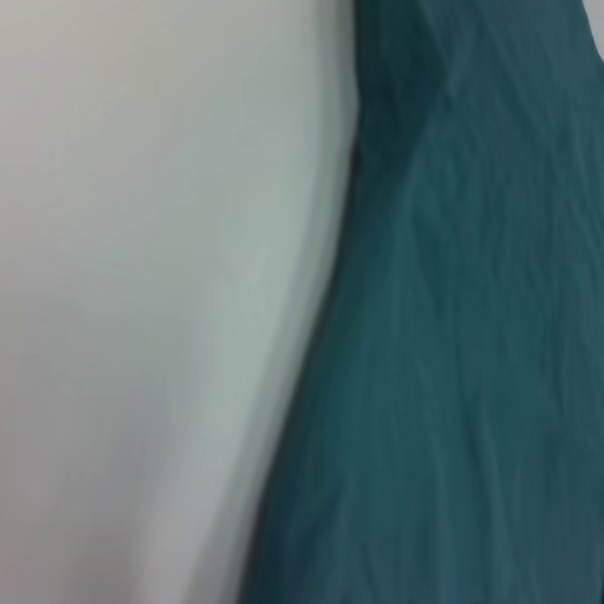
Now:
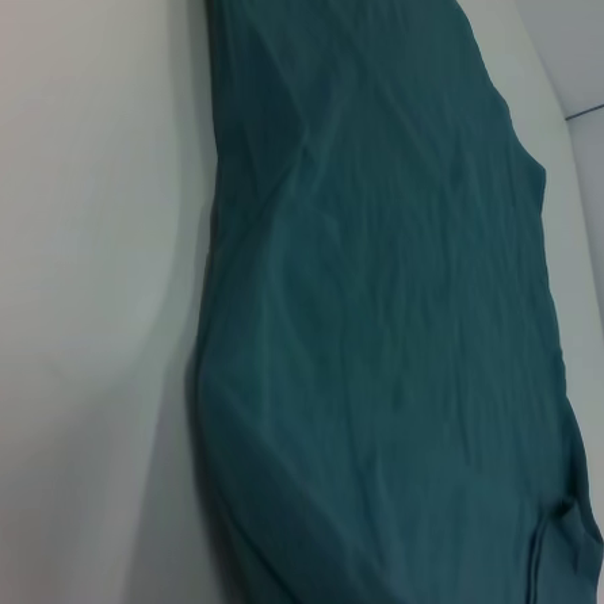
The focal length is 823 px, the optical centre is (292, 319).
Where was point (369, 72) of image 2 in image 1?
[488, 31]
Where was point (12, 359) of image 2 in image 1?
[194, 257]
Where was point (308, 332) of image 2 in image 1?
[428, 271]
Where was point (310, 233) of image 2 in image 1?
[433, 179]
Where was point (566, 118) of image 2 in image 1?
out of view
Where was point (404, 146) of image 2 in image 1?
[517, 107]
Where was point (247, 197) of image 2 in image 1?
[384, 136]
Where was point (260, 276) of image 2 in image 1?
[395, 210]
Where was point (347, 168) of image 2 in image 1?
[466, 122]
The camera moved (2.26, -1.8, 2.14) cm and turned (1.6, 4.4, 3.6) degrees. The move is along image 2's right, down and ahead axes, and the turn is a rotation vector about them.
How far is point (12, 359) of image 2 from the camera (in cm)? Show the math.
Match in image 1: (194, 257)
Lens distortion: small
With the camera's turn undone = (194, 257) rotated by (-1.6, -4.4, -3.6) degrees = (126, 288)
Disparity in x = 126 - 12 = 114 px
Pixels from centre = 126 - 292 = -166 px
Depth = (focal length · move right - pixels from centre · move ahead) / disparity = (823 · 2.26 - (-166) · 2.14) / 114 = (1859.98 - (-355.24)) / 114 = 2215.22 / 114 = 19.4 cm
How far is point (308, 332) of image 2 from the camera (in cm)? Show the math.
Match in image 1: (428, 271)
Lens distortion: small
With the camera's turn undone = (428, 271) rotated by (-1.6, -4.4, -3.6) degrees = (361, 288)
Disparity in x = 361 - 308 = 53 px
Pixels from centre = 361 - 292 = 69 px
Depth = (focal length · move right - pixels from centre · move ahead) / disparity = (823 · 2.26 - 69 · 2.14) / 53 = (1859.98 - 147.66) / 53 = 1712.32 / 53 = 32.3 cm
